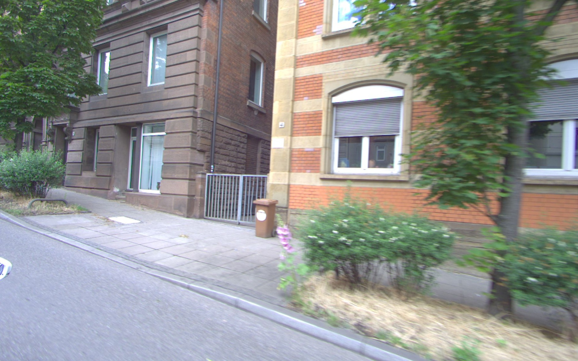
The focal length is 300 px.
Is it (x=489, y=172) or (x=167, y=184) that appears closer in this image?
(x=489, y=172)

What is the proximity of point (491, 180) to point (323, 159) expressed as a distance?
4.28m

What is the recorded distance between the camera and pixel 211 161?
32.7 feet

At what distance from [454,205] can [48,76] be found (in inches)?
399

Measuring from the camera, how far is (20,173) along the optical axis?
7226 mm

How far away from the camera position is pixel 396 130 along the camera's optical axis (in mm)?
6843

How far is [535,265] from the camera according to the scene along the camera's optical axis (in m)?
2.92

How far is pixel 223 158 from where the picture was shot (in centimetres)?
1060

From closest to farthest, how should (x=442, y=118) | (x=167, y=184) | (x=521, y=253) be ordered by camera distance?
(x=521, y=253) < (x=442, y=118) < (x=167, y=184)

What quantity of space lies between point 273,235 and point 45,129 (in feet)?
42.8

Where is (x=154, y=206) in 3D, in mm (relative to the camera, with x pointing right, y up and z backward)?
(-4577, -574, -9983)

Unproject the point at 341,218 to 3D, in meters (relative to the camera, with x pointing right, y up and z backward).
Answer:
(0.69, -0.39, -4.01)

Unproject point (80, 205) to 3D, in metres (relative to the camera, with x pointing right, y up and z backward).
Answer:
(-6.52, -0.50, -9.25)

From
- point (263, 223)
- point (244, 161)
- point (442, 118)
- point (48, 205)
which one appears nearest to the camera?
point (442, 118)

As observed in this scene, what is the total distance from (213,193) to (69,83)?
17.4 feet

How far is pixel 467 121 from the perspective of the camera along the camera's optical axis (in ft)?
10.7

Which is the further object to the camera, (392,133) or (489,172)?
(392,133)

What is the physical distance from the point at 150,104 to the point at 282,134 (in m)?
5.65

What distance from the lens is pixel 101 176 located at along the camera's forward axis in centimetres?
1163

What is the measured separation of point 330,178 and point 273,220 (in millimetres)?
1766

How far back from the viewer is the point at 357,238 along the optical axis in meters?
3.57

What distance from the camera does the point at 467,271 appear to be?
19.1 ft

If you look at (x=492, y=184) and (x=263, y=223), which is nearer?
(x=492, y=184)
